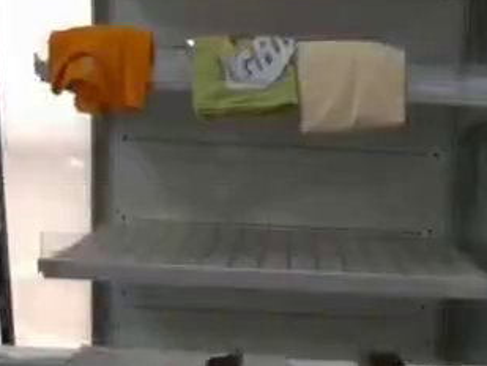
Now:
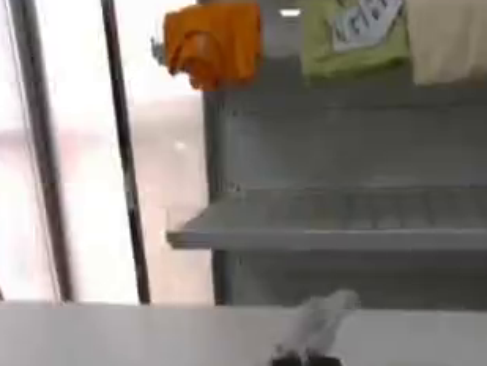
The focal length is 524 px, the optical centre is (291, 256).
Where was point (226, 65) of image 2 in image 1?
[114, 90]
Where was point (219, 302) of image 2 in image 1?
[98, 339]
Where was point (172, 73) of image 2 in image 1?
[55, 92]
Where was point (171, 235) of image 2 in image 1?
[45, 263]
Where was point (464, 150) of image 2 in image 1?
[349, 195]
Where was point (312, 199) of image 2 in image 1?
[199, 233]
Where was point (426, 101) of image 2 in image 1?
[315, 146]
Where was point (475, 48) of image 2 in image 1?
[359, 101]
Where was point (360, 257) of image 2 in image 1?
[245, 294]
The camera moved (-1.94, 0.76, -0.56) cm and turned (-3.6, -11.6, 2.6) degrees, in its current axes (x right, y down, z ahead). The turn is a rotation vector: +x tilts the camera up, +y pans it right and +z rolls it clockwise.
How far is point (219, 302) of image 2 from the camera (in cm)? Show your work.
In image 1: (98, 339)
Lens distortion: small
Without the rotation = (98, 339) rotated by (3.6, 11.6, -2.6) degrees = (216, 308)
Parallax in y = 308 - 302 = 6 px, too small to triangulate
Depth by eye ≈ 146.5 cm
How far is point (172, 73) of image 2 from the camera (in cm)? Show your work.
In image 1: (55, 92)
Lens distortion: small
Without the rotation = (55, 92) rotated by (3.6, 11.6, -2.6) degrees = (163, 76)
Parallax in x = 163 - 172 = -9 px, too small to triangulate
Depth by eye ≈ 98.1 cm
